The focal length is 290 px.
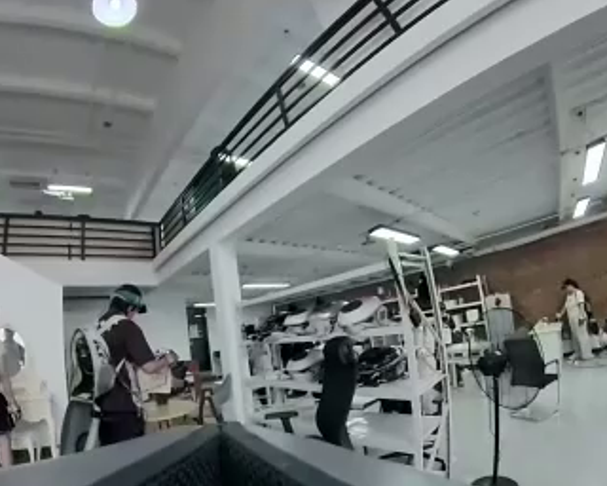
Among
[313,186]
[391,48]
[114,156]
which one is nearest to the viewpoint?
[391,48]

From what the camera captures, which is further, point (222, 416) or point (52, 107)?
point (52, 107)

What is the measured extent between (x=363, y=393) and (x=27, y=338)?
341.5cm

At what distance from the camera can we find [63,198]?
6187 mm

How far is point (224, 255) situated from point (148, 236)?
106.81 inches

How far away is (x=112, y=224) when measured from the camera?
4.577m

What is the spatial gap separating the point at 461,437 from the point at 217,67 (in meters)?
5.928

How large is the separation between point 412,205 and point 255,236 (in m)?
2.188

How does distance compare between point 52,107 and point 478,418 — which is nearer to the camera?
point 478,418

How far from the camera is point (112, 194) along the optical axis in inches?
284.46

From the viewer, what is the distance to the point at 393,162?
111.84 inches

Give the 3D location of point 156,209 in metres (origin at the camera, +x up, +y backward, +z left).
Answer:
(1.128, -8.017, 4.419)

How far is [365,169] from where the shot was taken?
2.897 meters

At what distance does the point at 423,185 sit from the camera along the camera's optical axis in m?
3.419

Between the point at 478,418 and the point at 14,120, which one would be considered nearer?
the point at 478,418

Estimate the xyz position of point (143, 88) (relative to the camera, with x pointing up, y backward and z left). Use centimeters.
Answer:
(326.8, -493.1, 302.7)

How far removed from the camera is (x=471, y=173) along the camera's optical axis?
326.9 centimetres

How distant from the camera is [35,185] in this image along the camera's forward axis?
5386 millimetres

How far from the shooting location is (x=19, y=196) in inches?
215.02

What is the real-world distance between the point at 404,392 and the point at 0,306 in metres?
3.902

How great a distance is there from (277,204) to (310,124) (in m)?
0.756

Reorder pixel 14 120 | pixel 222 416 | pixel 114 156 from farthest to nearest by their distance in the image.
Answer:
pixel 114 156
pixel 14 120
pixel 222 416

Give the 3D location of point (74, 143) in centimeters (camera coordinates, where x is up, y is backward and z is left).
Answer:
(256.0, -522.9, 511.8)
